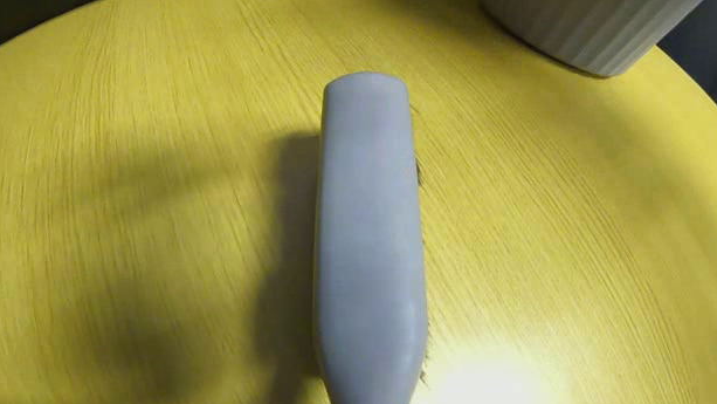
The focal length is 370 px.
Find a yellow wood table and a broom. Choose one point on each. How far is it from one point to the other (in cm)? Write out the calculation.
Yellow wood table: pixel (91, 217), depth ≈ 15.5 cm
Broom: pixel (367, 240), depth ≈ 11.5 cm
Difference in the image plane ≈ 14.5 cm
Depth difference = 15.5 − 11.5 = 4.0 cm
Straight-line distance = √(difference in the image plane² + depth difference²) = √(14.5² + 4.0²) = 15.0 cm
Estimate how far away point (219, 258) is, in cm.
16.4
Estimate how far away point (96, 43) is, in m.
0.195
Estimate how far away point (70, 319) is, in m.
0.136
